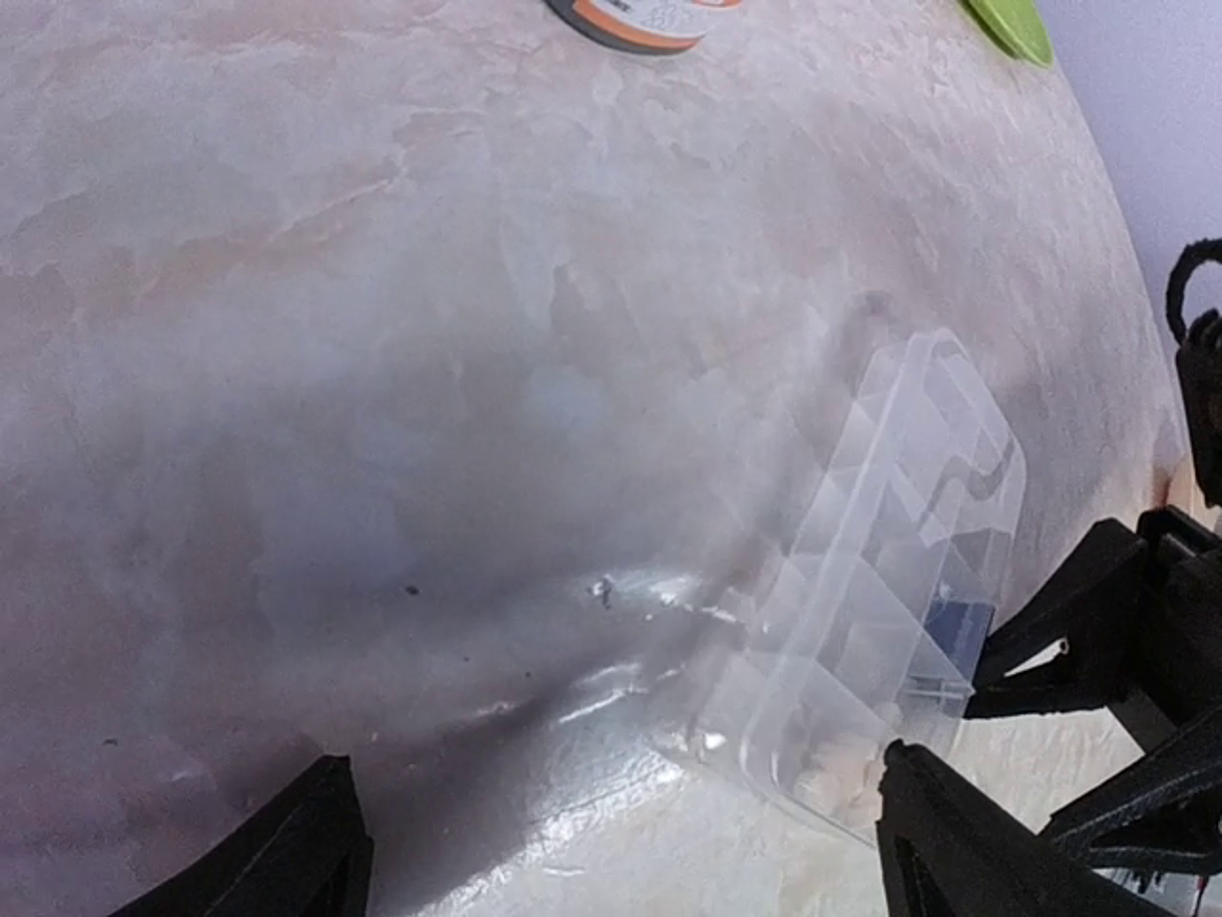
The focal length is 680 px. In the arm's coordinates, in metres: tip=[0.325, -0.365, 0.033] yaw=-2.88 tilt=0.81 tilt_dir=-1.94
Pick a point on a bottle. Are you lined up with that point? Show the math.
Bottle: at (642, 27)
Spot straight below the gripper: (547, 758)
Error right in the picture ≈ 0.016 m
Error up in the picture ≈ 0.158 m
Picture right, in the arm's axes = (cos(yaw), sin(yaw)) = (cos(-2.88), sin(-2.88)) = (-0.966, -0.259)
Picture up, in the arm's axes = (-sin(yaw), cos(yaw)) = (0.259, -0.966)
Move = error right * picture right + error up * picture up = 0.016 * (-0.966, -0.259) + 0.158 * (0.259, -0.966) = (0.025, -0.157) m
Goal = tip + move = (0.325, -0.365) + (0.025, -0.157) = (0.350, -0.522) m
Distance to move = sqrt(0.025^2 + (-0.157)^2) = 0.159 m
Lined up (within 0.02 m)? 0.159 >= 0.02, so no
